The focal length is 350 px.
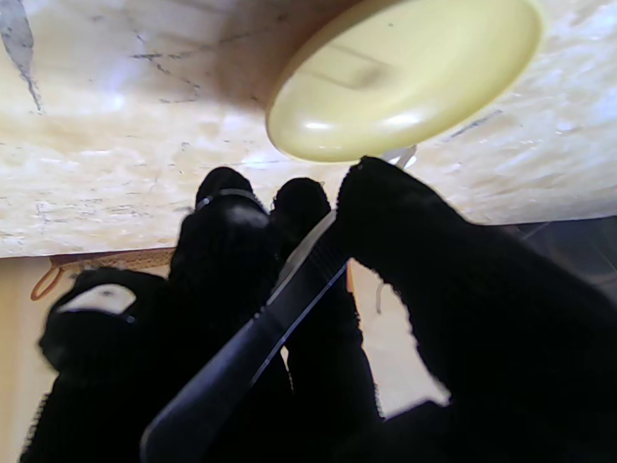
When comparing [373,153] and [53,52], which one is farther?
[373,153]

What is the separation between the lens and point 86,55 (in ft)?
0.357

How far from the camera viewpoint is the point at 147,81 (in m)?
0.127

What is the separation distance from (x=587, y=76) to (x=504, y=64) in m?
0.102

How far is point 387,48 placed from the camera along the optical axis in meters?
0.126

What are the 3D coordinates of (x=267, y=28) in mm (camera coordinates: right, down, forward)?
(-14, -69, 119)

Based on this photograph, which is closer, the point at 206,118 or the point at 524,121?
the point at 206,118

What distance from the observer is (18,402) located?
0.249 meters

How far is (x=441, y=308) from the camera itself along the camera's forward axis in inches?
2.63

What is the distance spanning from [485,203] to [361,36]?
400 millimetres

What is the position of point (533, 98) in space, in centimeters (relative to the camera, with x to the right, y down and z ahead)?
(12.8, -7.6, 21.6)

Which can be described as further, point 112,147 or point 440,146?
point 440,146

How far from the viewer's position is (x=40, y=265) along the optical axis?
11.74 inches

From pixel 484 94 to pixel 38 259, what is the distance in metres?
0.365

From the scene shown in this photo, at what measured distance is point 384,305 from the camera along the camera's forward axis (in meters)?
0.453

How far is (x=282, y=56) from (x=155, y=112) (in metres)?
0.060

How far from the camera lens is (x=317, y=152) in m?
0.177
